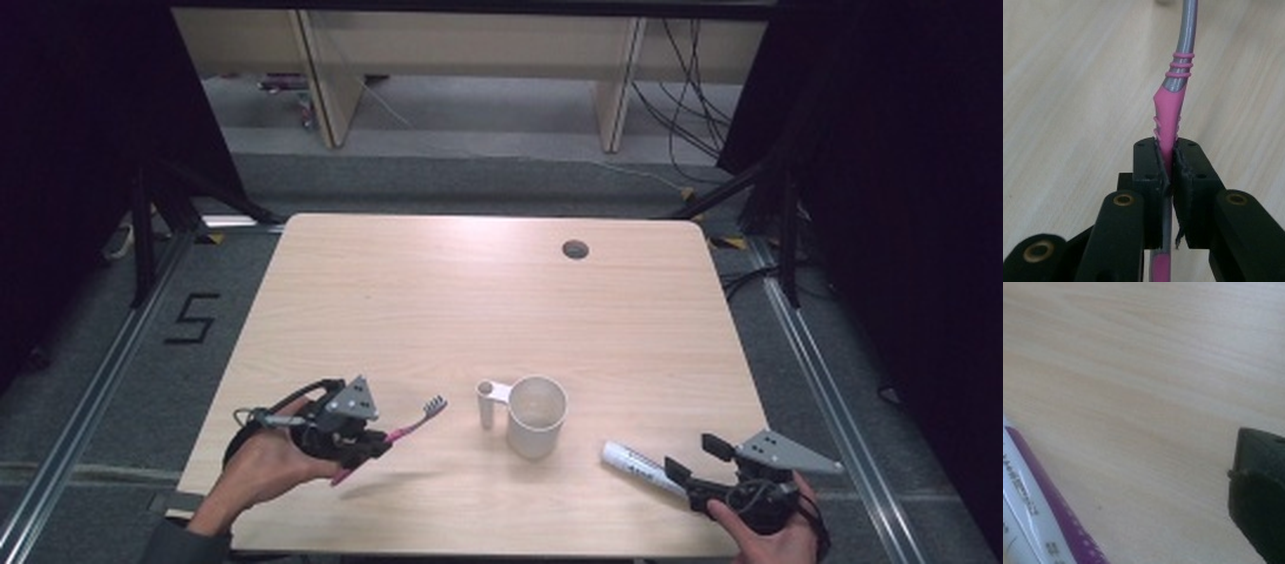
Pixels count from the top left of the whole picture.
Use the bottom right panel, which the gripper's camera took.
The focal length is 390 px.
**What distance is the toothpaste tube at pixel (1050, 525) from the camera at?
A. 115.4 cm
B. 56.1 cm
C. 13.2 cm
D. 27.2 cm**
C.

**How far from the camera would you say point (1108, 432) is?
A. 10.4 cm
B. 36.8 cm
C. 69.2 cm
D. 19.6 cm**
D.

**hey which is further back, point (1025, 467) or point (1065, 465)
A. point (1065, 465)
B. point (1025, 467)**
A.

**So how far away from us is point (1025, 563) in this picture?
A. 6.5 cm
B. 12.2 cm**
B.

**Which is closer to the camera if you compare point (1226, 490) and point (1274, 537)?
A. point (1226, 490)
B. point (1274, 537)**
B.

